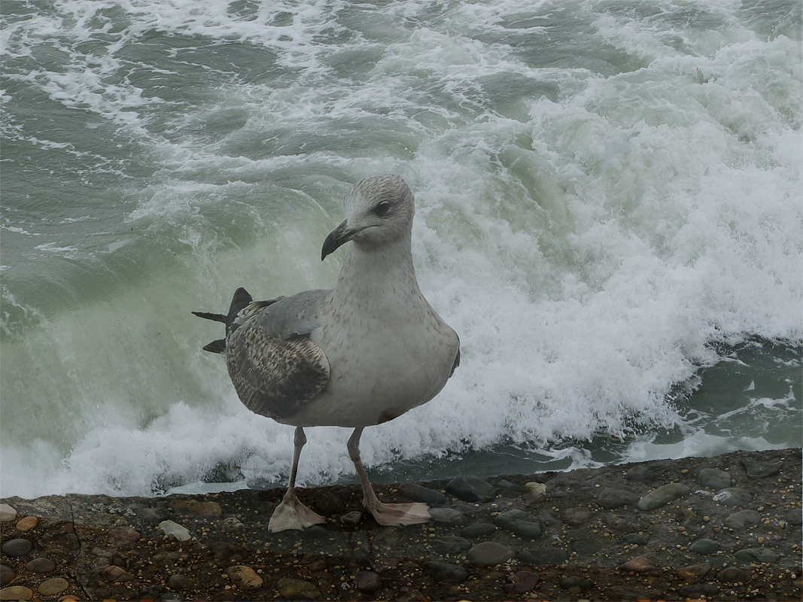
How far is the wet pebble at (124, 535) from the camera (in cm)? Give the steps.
Edge pixels: (109, 534), (140, 535)
Actual size: about 16.7 cm
Apparent size = sqrt((140 - 109)^2 + (535 - 534)^2) = 31 px
Focal length: about 790 px
Distance = focal length * actual size / apparent size = 790 * 16.7 / 31 = 425.6 cm
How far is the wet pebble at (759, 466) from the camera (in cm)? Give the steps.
Edge pixels: (740, 462), (782, 465)
Actual size: about 26.8 cm
Apparent size = sqrt((782 - 740)^2 + (465 - 462)^2) = 42 px
Distance = focal length * actual size / apparent size = 790 * 26.8 / 42 = 504.1 cm
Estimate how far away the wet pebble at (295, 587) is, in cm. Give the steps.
Edge pixels: (276, 589), (319, 589)
Actual size: about 20.5 cm
Apparent size = 319 - 276 = 43 px
Distance = focal length * actual size / apparent size = 790 * 20.5 / 43 = 376.6 cm
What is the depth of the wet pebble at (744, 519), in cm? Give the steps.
Edge pixels: (724, 525), (760, 513)
Actual size: about 21.4 cm
Apparent size = sqrt((760 - 724)^2 + (525 - 513)^2) = 38 px
Distance = focal length * actual size / apparent size = 790 * 21.4 / 38 = 444.9 cm
